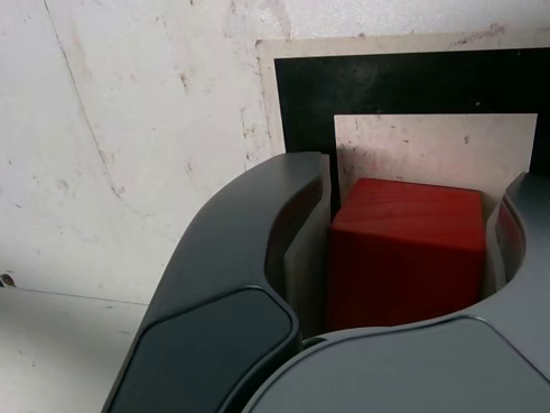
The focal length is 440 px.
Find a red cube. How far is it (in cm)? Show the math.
Location: (406, 242)
Edges: (328, 254), (483, 259)
Apparent size = √((483 - 328)² + (259 - 254)²) = 155 px
Physical size ≈ 3.9 cm
Distance from the camera = focal length · physical size / apparent size = 440 · 3.9 / 155 = 11.1 cm
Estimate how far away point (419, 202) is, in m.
0.131
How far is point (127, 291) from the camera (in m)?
0.210
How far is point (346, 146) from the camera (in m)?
0.146
